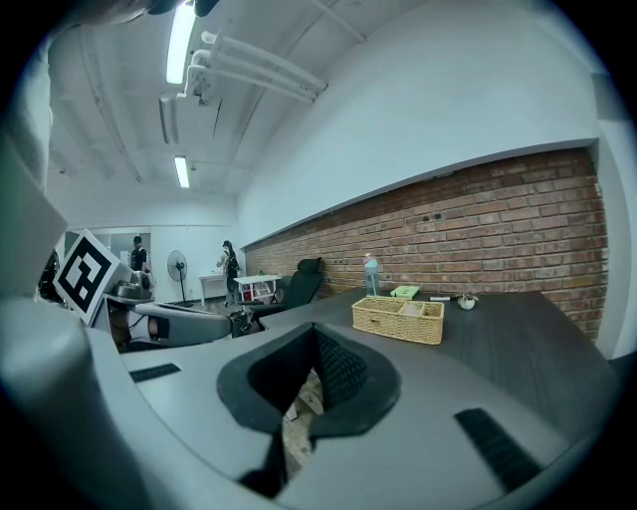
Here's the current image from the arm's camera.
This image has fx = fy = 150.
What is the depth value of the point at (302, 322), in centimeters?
64 centimeters
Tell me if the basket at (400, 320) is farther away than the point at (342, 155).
no
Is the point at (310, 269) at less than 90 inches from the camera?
yes
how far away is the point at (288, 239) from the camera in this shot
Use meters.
2.09 meters
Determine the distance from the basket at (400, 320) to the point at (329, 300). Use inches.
22 inches
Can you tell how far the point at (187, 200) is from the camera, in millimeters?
3386 millimeters
